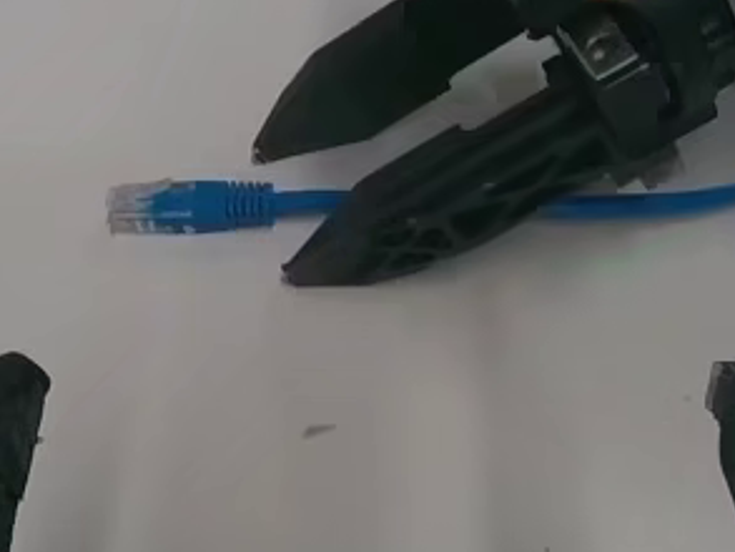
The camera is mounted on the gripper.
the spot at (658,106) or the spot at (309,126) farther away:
the spot at (309,126)
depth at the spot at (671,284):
22cm
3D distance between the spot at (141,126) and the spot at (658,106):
13cm
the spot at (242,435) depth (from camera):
20cm
